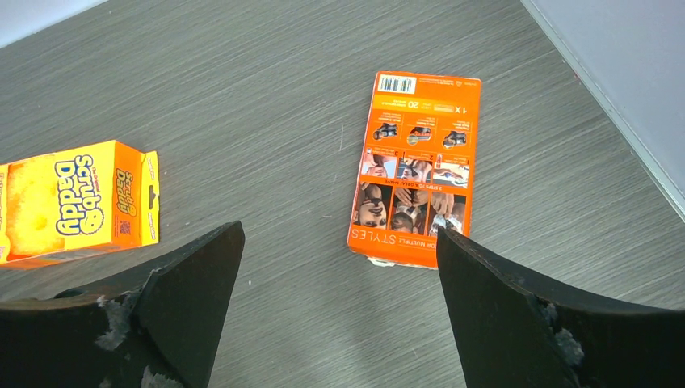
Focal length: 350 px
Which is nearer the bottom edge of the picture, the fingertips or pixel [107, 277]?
Pixel [107, 277] is closer to the bottom edge than the fingertips.
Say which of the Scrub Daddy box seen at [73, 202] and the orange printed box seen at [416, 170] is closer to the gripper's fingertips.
Of the Scrub Daddy box seen at [73, 202] and the orange printed box seen at [416, 170], the one with less distance to the fingertips is the orange printed box.
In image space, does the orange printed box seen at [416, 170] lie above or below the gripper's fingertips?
The orange printed box seen at [416, 170] appears above the gripper's fingertips in the picture.
